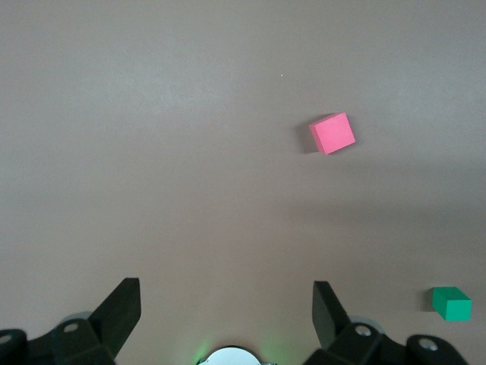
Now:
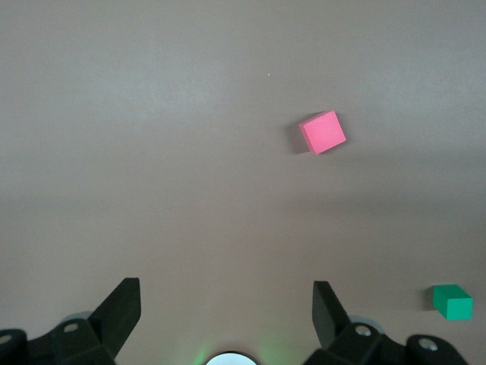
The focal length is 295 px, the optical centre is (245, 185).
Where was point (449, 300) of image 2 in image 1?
[448, 302]
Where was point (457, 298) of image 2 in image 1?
[456, 300]
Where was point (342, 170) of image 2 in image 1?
[350, 171]
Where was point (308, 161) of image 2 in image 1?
[317, 161]
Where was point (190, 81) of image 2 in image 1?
[205, 79]
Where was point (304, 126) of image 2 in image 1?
[315, 127]
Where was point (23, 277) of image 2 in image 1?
[30, 266]
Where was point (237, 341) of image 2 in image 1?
[239, 336]
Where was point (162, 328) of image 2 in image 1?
[165, 320]
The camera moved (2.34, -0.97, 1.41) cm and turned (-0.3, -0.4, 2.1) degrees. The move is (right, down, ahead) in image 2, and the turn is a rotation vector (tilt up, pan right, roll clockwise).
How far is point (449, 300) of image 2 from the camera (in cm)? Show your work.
Match in image 1: (448, 302)
Lens distortion: small
With the camera's turn undone = (448, 302) rotated by (0.3, 0.4, -2.1) degrees = (455, 293)
Disparity in y = 293 - 300 = -7 px, too small to triangulate
Depth by eye ~ 59.7 cm
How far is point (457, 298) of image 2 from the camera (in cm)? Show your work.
Match in image 1: (456, 300)
Lens distortion: small
With the camera's turn undone = (456, 300) rotated by (0.3, 0.4, -2.1) degrees = (463, 291)
Disparity in y = 291 - 298 = -7 px, too small to triangulate
Depth by eye ~ 59.8 cm
